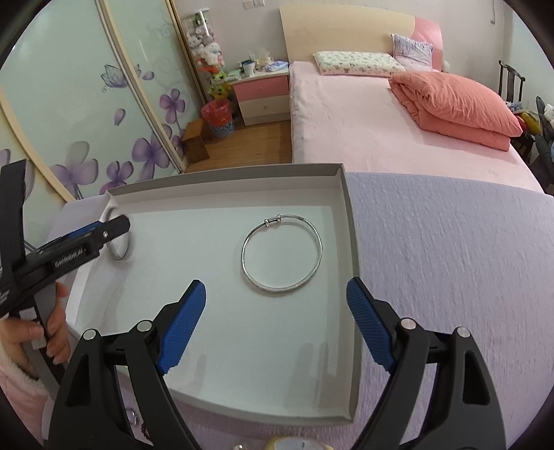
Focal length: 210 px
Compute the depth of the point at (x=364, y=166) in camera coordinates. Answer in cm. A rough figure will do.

65 centimetres.

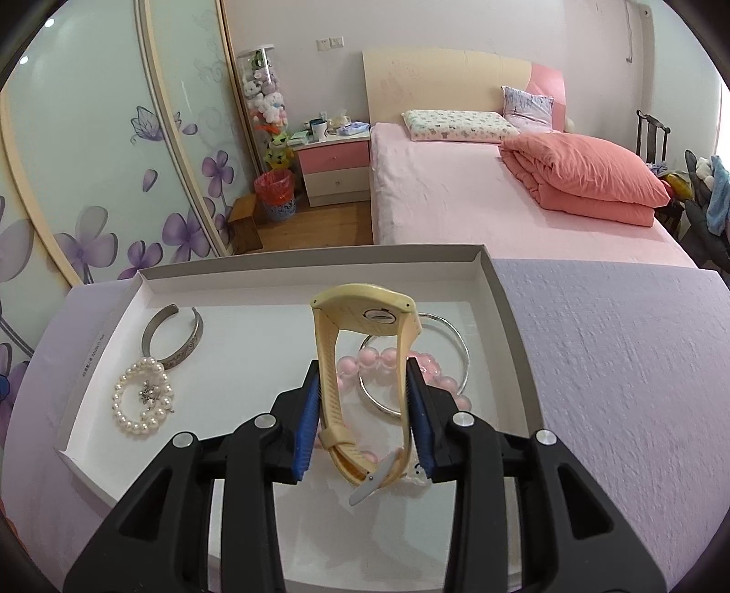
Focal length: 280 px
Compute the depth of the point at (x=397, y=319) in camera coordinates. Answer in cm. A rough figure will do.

12 centimetres.

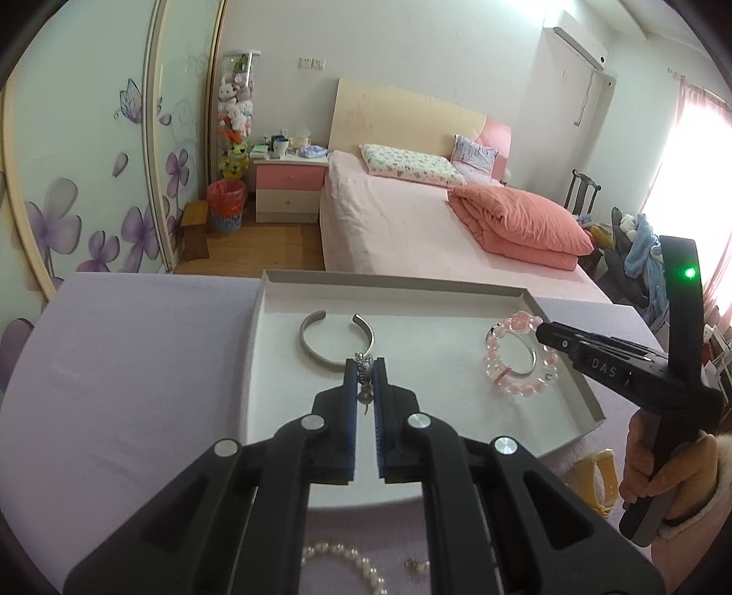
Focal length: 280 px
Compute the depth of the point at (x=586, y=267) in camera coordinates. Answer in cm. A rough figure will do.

200 centimetres.

